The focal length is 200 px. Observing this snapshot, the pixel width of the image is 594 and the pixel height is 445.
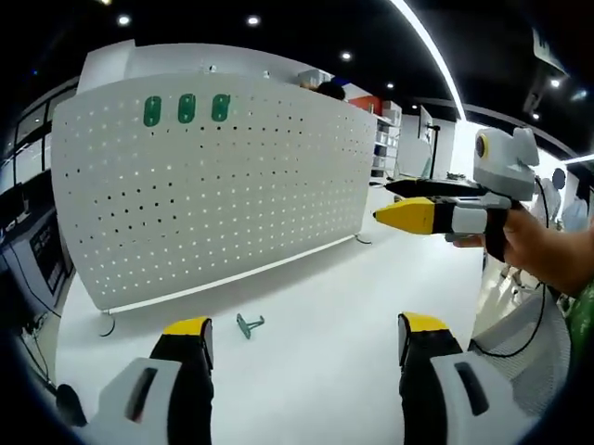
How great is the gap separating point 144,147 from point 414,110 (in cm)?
604.3

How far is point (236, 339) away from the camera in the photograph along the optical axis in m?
0.245

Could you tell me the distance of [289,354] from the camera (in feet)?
0.767

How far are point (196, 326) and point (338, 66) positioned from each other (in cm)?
426.8

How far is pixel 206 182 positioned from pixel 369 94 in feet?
16.233

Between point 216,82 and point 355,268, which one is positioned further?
point 355,268

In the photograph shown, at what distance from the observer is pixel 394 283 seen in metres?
0.395

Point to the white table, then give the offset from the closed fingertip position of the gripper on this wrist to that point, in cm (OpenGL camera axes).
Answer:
(325, 343), offset (3.7, -12.3, -13.1)

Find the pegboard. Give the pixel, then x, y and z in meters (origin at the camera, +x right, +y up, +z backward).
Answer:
(223, 185), at (-0.125, 0.066, -0.290)

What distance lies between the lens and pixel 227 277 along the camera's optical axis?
36.8 centimetres

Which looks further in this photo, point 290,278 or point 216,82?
point 290,278

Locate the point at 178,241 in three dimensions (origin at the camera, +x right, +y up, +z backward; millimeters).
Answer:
(-199, -23, -272)

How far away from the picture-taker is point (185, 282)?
0.987ft

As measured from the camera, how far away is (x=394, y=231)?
66.7 centimetres

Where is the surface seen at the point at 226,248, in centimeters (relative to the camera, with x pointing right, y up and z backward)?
(-13.6, -3.9, -33.7)

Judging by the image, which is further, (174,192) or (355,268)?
(355,268)

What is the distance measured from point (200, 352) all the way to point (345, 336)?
0.259 meters

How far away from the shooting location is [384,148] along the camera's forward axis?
3967 millimetres

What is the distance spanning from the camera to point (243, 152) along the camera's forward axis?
0.290 meters

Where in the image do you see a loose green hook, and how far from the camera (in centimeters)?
[249, 324], 26.8 centimeters
